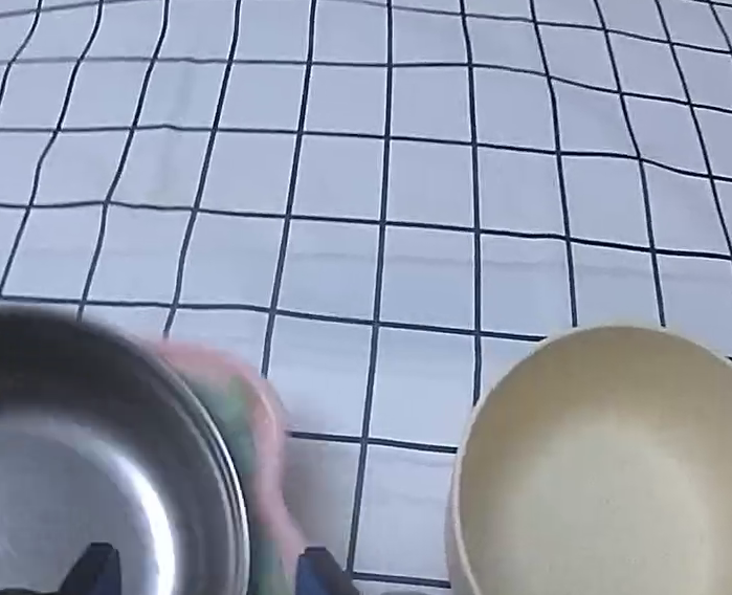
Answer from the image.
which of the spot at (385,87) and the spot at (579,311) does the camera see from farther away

The spot at (385,87).

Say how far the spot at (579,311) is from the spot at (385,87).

Approx. 0.14 m.

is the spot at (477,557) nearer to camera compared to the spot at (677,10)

Yes.

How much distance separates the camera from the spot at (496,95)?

Approx. 0.36 m.

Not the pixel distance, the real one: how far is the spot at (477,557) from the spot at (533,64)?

Approx. 0.24 m.

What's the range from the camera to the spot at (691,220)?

Approx. 0.33 m.

